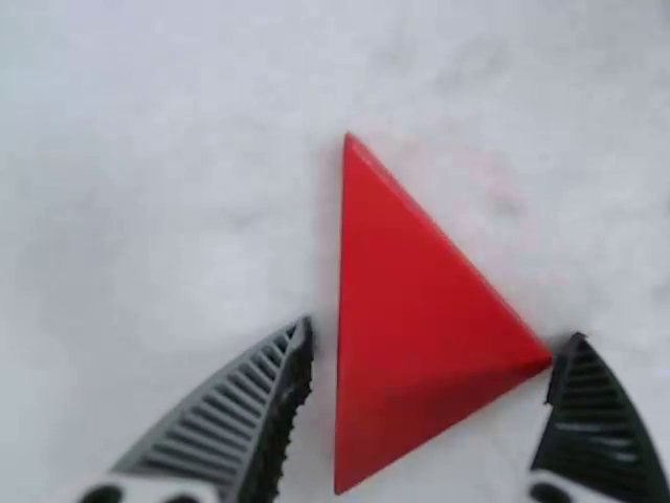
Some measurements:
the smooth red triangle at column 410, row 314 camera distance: 11.1 cm
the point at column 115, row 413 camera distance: 13.1 cm
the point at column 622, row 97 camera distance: 9.4 cm
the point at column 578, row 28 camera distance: 9.0 cm
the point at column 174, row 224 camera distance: 10.8 cm
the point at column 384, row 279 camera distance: 10.8 cm
